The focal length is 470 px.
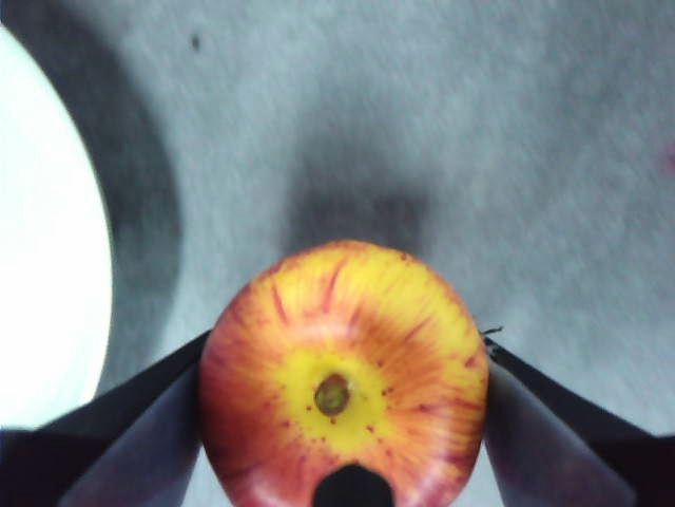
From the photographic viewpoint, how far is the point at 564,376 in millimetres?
162

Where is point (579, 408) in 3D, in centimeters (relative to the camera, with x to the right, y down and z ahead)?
(4.4, 3.0, 9.1)

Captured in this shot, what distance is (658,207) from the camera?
0.155 meters

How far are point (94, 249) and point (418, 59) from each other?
119 millimetres

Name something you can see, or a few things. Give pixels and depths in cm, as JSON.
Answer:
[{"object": "apple", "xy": [345, 376], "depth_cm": 9.5}]

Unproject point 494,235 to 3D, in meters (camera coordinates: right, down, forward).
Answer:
(0.049, -0.006, 0.159)

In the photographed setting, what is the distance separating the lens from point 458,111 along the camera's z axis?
0.156m

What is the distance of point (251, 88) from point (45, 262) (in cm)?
9.1

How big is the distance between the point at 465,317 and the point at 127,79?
135 mm

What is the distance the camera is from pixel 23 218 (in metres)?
0.160

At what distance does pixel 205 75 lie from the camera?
6.27 inches

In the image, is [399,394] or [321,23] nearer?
[399,394]

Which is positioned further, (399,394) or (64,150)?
(64,150)

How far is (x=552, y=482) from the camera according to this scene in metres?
0.089

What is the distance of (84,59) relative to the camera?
0.160 m

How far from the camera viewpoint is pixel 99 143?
0.163 m

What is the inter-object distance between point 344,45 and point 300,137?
0.108 ft
